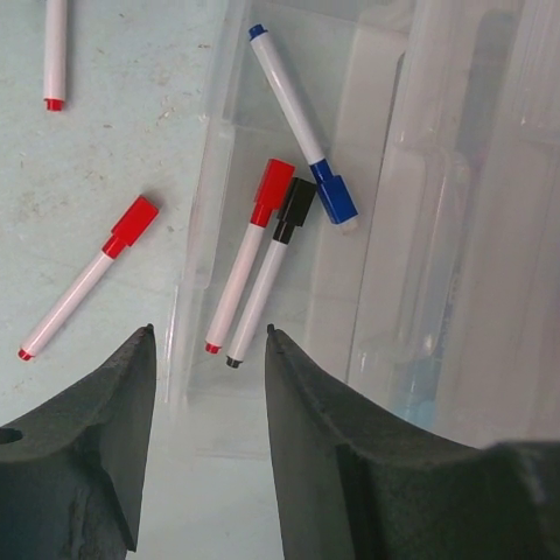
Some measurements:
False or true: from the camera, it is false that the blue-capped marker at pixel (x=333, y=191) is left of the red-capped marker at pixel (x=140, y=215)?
true
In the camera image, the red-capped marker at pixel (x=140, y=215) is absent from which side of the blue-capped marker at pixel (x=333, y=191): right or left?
right
